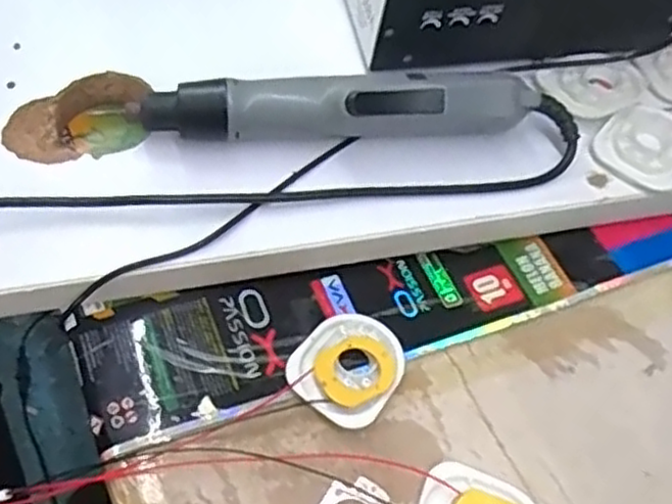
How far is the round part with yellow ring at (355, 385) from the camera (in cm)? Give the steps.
Opposite edges: (384, 324), (315, 410)
True size across the view ≈ 5.5 cm
Size in the image = √((384 − 315)² + (410 − 324)²) = 110 px
Focal length ≈ 730 px
Depth = focal length × true size ÷ size in the image = 730 × 5.5 ÷ 110 = 36.5 cm
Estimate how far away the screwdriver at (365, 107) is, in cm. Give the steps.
Opposite edges: (138, 112), (542, 102)
True size across the view ≈ 21.8 cm
Size in the image = √((542 − 138)² + (112 − 102)²) = 404 px
Depth = focal length × true size ÷ size in the image = 730 × 21.8 ÷ 404 = 39.4 cm
